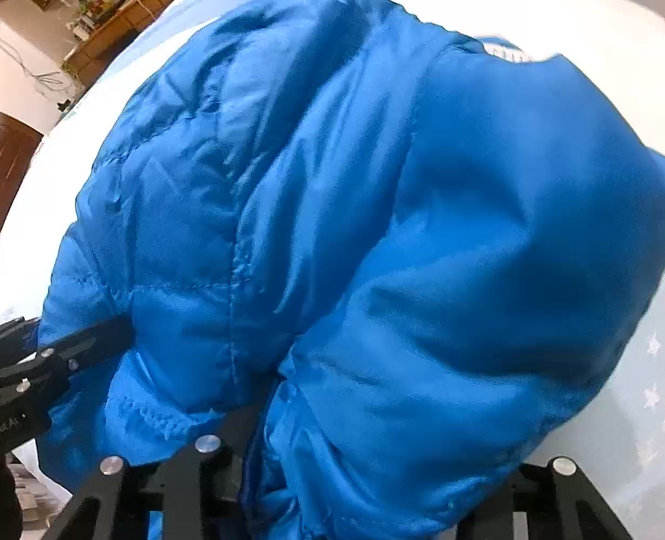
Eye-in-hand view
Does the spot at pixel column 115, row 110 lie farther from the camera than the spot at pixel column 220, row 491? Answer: Yes.
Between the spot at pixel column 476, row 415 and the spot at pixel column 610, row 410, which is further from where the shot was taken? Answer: The spot at pixel column 610, row 410.
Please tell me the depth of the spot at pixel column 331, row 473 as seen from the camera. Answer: Around 0.063 metres.
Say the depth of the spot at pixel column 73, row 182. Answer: Around 0.338 metres.
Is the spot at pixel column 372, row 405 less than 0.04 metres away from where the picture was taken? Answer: No.
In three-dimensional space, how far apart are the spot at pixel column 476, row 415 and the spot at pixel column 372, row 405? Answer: Around 0.021 metres.
